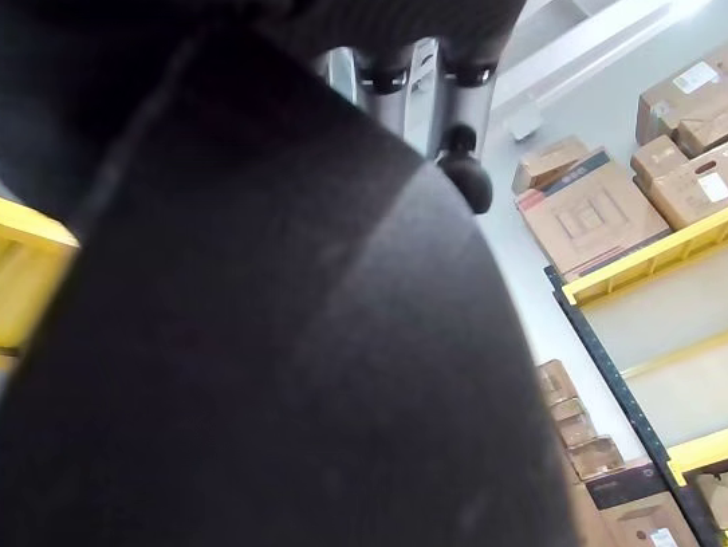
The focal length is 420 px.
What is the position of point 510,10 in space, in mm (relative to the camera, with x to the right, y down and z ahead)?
(27, -48, 84)

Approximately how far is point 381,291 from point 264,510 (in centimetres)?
3.9

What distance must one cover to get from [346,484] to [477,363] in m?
0.03

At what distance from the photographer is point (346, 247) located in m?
0.06

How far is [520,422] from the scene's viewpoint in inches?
2.78

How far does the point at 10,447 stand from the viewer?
0.06 meters

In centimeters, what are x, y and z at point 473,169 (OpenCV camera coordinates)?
(2.9, -2.8, 11.9)

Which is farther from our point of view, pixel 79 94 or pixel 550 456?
pixel 550 456

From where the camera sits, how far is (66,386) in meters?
0.06

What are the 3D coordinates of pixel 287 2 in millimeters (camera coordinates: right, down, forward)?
(-11, -40, 65)

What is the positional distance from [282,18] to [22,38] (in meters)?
0.04

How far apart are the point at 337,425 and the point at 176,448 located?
2.3 cm

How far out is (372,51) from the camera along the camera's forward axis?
84 millimetres

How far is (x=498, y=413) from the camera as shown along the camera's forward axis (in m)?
0.06

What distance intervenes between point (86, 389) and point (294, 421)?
3.3 centimetres

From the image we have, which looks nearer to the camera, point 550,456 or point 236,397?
point 236,397

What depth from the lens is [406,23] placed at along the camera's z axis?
7.9 centimetres

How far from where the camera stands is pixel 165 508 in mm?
59

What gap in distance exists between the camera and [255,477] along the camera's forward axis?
0.06 metres

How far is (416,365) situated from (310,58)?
56 millimetres
